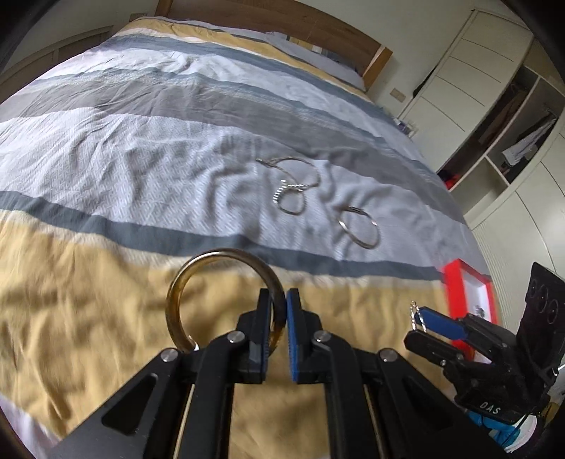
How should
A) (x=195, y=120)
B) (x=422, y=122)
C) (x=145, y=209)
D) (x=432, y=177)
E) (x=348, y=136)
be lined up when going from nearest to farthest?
(x=145, y=209) → (x=195, y=120) → (x=348, y=136) → (x=432, y=177) → (x=422, y=122)

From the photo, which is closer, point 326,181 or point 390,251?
point 390,251

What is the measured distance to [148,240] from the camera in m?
0.154

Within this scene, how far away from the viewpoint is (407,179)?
0.449m

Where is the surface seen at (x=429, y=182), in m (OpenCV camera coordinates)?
(0.492, -0.183, 0.571)

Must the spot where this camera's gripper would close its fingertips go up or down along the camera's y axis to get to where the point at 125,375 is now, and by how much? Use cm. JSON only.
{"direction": "down", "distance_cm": 5.5}

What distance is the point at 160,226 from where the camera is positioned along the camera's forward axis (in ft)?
0.539

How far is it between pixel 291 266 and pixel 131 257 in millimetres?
140

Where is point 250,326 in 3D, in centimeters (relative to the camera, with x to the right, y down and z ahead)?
(-1.2, 3.7, 8.6)

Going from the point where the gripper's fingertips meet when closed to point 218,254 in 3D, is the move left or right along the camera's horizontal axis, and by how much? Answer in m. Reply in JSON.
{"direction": "left", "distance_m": 0.035}

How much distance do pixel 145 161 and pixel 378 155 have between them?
0.482 meters

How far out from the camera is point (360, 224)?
28.2cm

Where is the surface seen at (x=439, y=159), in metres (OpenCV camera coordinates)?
(1.227, -0.601, 1.257)

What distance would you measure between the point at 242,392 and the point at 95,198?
0.681 feet

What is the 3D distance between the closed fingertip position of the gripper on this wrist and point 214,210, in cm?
10.6

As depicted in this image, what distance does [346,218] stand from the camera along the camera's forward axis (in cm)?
27.9

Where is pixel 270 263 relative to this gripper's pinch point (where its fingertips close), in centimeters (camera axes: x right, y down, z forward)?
(-0.8, -1.2, 6.0)

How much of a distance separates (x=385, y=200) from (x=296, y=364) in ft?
1.135

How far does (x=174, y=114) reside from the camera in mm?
254

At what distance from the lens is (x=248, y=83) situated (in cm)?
44.8

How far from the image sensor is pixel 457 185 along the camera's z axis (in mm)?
1161

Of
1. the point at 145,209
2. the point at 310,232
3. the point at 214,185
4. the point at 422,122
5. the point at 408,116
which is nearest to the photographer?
the point at 145,209

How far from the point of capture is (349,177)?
33.9 centimetres

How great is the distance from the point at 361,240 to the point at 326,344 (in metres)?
0.214

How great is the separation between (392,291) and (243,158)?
0.820 feet

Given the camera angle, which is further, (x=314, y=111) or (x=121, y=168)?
(x=314, y=111)

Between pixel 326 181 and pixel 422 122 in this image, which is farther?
pixel 422 122
